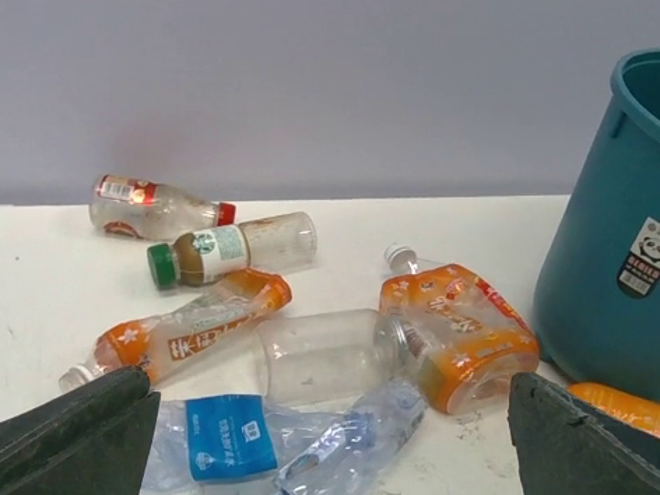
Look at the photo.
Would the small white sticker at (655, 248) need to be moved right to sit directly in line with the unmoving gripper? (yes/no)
No.

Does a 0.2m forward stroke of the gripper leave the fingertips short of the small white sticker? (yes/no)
Yes.

